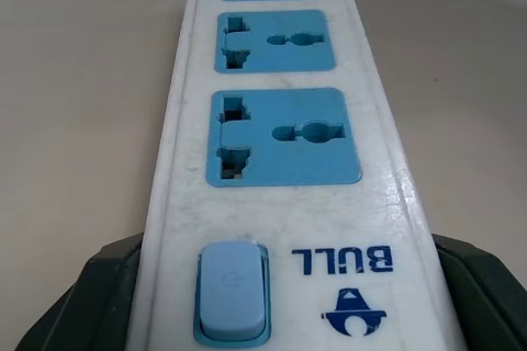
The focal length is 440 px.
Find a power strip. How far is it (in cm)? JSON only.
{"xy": [294, 320], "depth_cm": 7.1}
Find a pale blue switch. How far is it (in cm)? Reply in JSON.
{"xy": [231, 290], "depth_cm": 7.1}
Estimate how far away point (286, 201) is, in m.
0.085
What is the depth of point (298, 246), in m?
0.079
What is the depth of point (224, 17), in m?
0.128
